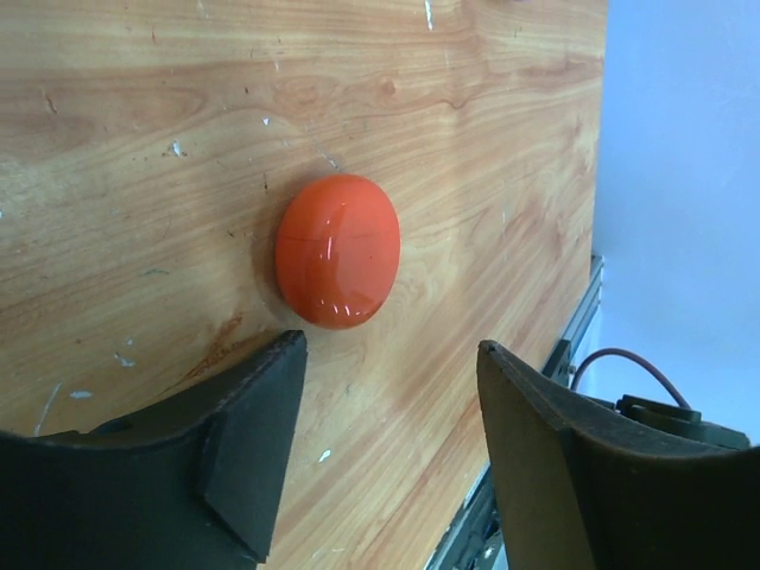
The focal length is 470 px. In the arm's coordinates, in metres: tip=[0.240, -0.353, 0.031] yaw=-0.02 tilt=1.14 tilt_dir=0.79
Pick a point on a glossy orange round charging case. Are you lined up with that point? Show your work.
Glossy orange round charging case: at (337, 249)
Spot straight below the gripper: (323, 333)
Error right in the picture ≈ -0.017 m, after correcting for the viewing angle (in raw pixels, the point is right of the landing spot)
Error up in the picture ≈ 0.032 m
Picture right, in the arm's axes = (cos(yaw), sin(yaw)) = (cos(-0.02), sin(-0.02)) = (1.000, -0.020)
Picture up, in the arm's axes = (-sin(yaw), cos(yaw)) = (0.020, 1.000)
Move = error right * picture right + error up * picture up = -0.017 * (1.000, -0.020) + 0.032 * (0.020, 1.000) = (-0.016, 0.032) m
Target = tip + move = (0.240, -0.353) + (-0.016, 0.032) = (0.224, -0.321) m
Distance to move = sqrt((-0.016)^2 + 0.032^2) = 0.036 m
Lined up (within 0.02 m)? 0.036 >= 0.02, so no
